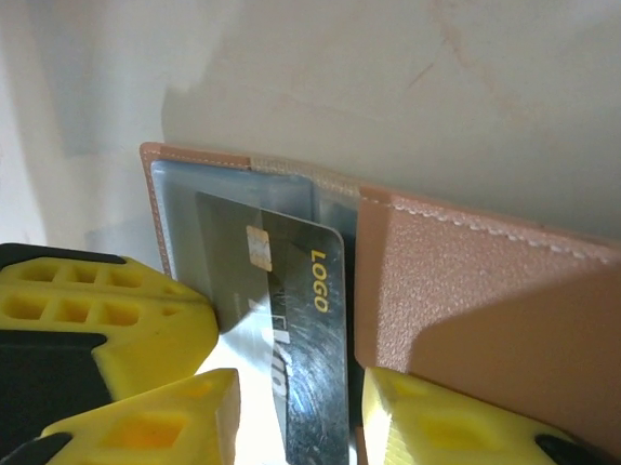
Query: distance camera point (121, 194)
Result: approximately 19.3 centimetres
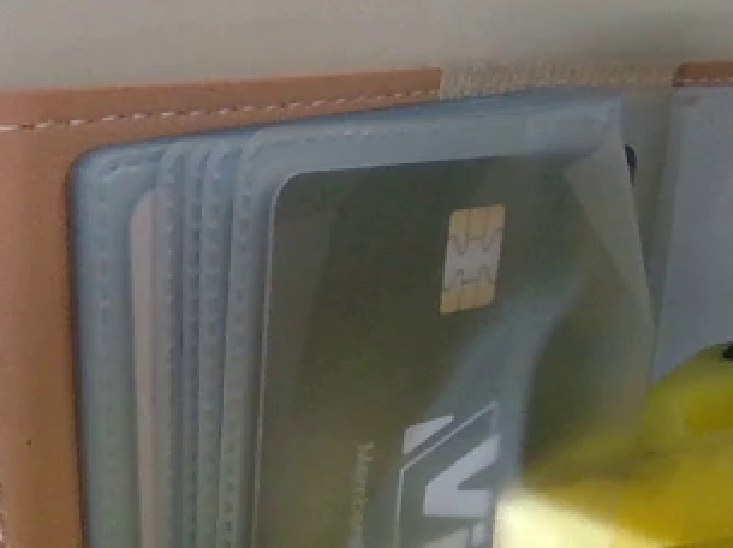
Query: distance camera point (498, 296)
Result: approximately 10.5 centimetres
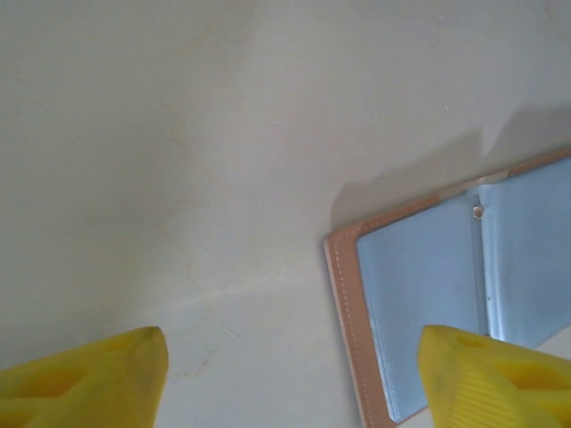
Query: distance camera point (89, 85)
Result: approximately 10.4 centimetres
